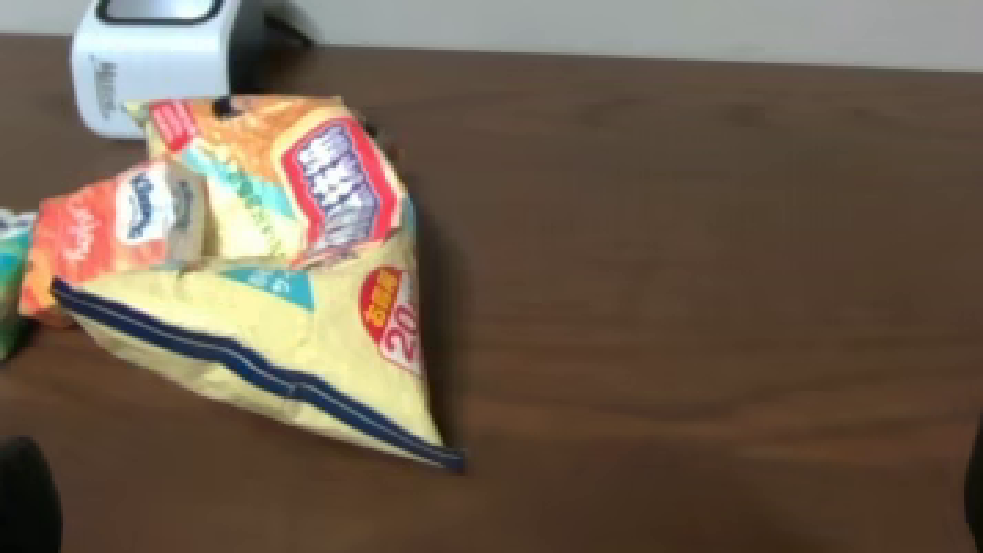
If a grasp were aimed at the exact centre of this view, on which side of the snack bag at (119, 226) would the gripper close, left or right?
right

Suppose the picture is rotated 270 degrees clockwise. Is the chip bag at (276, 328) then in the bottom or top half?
bottom

